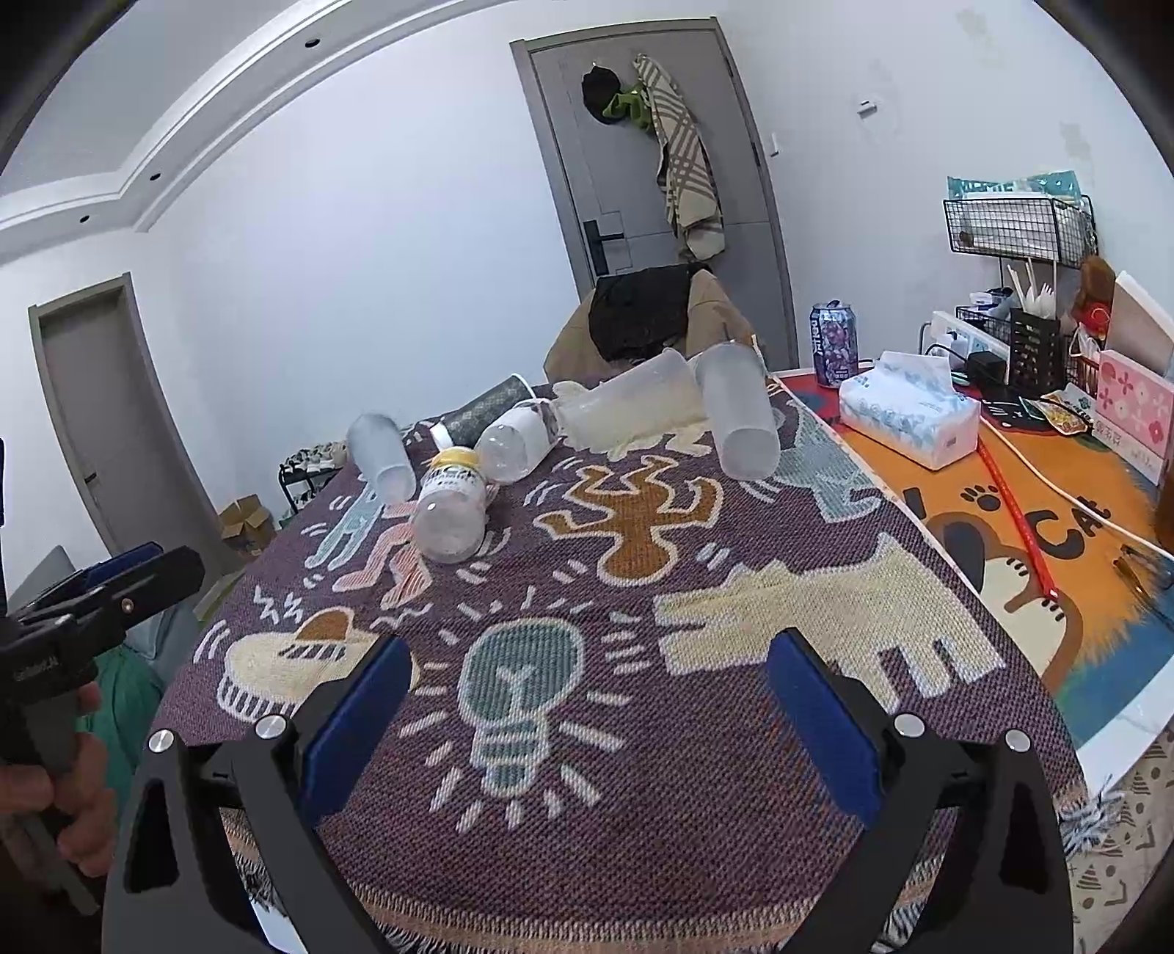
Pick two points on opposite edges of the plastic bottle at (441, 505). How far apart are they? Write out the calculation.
Physical span: about 6.0 cm
Opposite edges: (417, 505), (486, 505)
Apparent span = 486 - 417 = 69 px
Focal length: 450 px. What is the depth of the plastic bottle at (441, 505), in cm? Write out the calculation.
Distance = focal length * physical span / apparent span = 450 * 6.0 / 69 = 39.1 cm
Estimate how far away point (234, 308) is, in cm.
166.7
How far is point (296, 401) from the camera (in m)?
1.94
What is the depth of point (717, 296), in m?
0.92
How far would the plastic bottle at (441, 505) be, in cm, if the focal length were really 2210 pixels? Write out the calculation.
Distance = focal length * physical span / apparent span = 2210 * 6.0 / 69 = 192.2 cm
